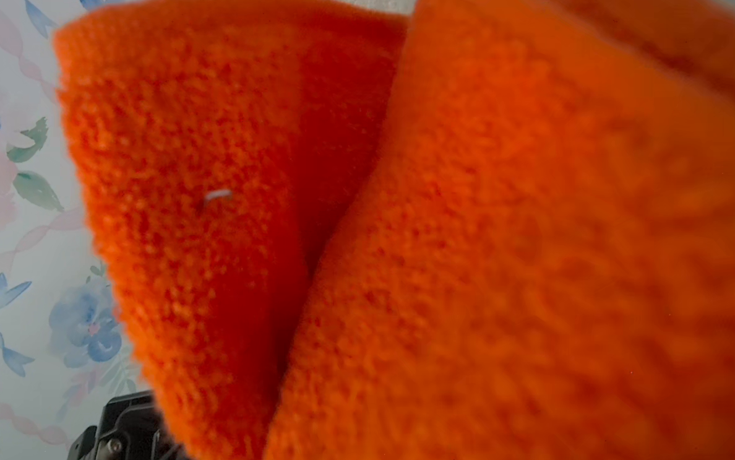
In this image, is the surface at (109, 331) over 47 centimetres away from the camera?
yep
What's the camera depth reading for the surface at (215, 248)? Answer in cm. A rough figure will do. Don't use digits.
six centimetres
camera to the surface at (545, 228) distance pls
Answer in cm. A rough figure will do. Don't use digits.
six centimetres
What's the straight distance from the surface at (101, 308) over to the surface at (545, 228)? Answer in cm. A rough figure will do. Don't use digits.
eighty-seven centimetres
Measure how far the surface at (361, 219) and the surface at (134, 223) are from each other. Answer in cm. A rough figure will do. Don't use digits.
four centimetres
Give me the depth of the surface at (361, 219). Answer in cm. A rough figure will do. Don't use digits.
seven centimetres
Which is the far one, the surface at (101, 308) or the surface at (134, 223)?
the surface at (101, 308)
